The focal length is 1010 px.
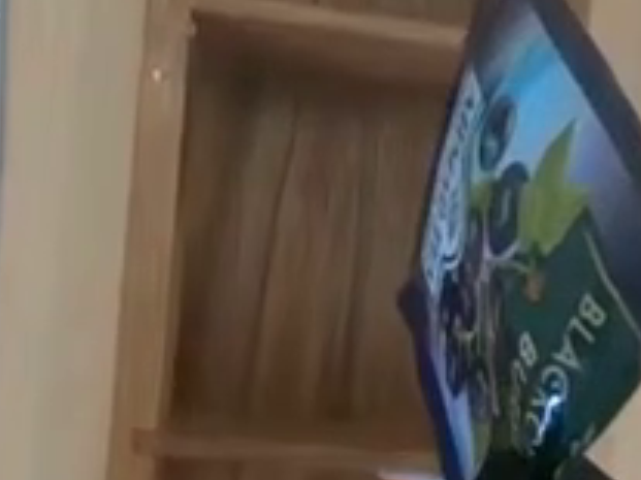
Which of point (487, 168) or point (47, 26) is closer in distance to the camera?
point (487, 168)

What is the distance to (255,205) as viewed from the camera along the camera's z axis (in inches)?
8.74

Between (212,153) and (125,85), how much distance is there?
0.076 feet

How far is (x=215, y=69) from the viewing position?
22.6 cm

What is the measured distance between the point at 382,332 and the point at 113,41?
0.279ft

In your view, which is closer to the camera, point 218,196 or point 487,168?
point 487,168

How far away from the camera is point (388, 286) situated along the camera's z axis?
223mm

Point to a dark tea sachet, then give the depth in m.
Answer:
(543,252), 0.108 m

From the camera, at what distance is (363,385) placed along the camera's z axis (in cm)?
22.0

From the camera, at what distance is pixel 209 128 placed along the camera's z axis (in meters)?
0.22

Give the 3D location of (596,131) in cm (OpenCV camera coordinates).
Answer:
(2.8, -1.1, 10.2)

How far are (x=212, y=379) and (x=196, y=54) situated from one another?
0.07 m

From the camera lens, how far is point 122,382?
21.8 centimetres

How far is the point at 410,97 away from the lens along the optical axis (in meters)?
0.23

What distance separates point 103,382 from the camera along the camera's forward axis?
8.59 inches

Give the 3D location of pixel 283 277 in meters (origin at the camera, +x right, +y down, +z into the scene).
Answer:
(-0.007, 0.008, 0.220)

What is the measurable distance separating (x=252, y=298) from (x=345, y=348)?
0.02 m
